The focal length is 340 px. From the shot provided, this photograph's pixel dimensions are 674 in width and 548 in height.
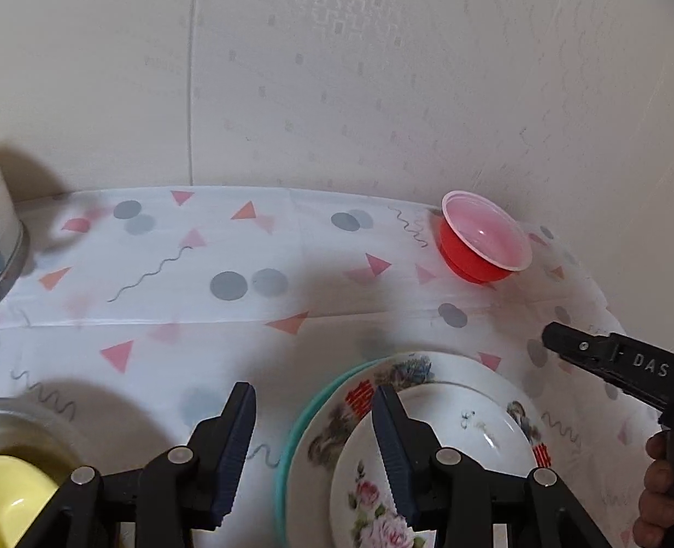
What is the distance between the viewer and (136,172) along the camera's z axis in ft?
1.01

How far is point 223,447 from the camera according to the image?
76 mm

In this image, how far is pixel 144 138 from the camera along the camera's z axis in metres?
0.28

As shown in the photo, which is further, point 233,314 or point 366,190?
point 366,190

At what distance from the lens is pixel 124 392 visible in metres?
0.18

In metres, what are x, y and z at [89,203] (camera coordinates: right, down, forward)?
(-0.263, -0.084, 0.286)

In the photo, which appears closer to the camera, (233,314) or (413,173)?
(233,314)

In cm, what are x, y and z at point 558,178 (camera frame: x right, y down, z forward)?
(39.4, -17.7, 48.5)

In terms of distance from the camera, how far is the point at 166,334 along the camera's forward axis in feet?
0.72

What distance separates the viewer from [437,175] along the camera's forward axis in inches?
17.04

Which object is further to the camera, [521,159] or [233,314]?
[521,159]

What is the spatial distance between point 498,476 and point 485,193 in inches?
19.10

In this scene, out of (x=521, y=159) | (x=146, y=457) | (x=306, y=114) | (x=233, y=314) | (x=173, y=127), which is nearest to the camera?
(x=146, y=457)

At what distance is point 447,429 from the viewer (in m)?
0.21

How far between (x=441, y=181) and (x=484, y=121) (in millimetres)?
107

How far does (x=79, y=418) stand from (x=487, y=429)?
28.7 cm

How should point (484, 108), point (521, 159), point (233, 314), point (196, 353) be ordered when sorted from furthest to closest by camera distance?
1. point (521, 159)
2. point (484, 108)
3. point (233, 314)
4. point (196, 353)

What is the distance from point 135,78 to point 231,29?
100 millimetres

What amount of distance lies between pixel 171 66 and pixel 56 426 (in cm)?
31.2

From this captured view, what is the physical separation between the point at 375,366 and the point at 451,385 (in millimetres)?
58

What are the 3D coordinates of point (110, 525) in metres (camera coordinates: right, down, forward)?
(-0.054, 0.060, 0.050)

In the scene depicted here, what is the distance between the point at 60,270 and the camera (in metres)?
0.23

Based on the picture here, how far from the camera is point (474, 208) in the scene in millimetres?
368
